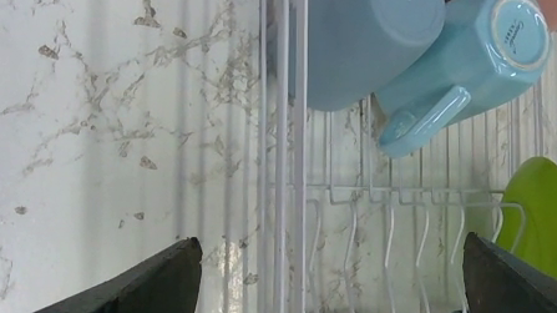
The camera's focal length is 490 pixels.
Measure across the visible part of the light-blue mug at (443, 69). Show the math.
Physical size ≈ 12.4 cm
Opposite edges: (379, 104), (543, 17)
Size in pixels = √((543 − 379)² + (104 − 17)²) = 186 px
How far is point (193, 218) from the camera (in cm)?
32.3
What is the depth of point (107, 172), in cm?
29.9
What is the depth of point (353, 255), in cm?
38.0
